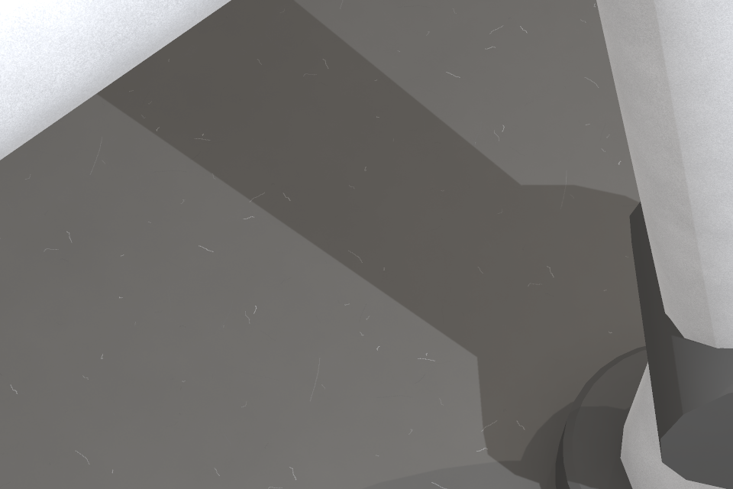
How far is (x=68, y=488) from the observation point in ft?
3.00

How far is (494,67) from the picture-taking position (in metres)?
1.07

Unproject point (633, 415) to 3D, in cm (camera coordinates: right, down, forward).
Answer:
(12.5, 8.0, 87.6)

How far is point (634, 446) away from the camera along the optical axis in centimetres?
87.4

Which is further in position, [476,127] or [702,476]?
[476,127]

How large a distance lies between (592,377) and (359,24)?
271 millimetres

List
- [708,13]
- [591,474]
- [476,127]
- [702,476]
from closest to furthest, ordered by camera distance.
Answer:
[708,13] < [702,476] < [591,474] < [476,127]

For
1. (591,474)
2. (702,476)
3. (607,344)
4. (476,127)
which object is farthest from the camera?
(476,127)

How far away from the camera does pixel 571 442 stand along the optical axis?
2.962ft

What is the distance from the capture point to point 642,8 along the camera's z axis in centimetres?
56.6

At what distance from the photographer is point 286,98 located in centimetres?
104.7

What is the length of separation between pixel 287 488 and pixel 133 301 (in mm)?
133

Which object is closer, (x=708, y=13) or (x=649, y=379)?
(x=708, y=13)

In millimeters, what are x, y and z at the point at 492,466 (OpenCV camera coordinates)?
(63, 111, 932)

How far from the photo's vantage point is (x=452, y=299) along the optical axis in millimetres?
983

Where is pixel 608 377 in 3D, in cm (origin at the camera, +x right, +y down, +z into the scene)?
(11.9, 6.6, 92.3)

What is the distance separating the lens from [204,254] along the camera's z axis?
38.95 inches

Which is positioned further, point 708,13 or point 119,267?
point 119,267

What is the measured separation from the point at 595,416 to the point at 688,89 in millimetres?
345

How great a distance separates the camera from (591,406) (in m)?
0.91

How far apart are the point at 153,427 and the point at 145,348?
4.5 centimetres

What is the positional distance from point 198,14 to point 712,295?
0.33 m

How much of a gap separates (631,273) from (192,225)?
236 mm
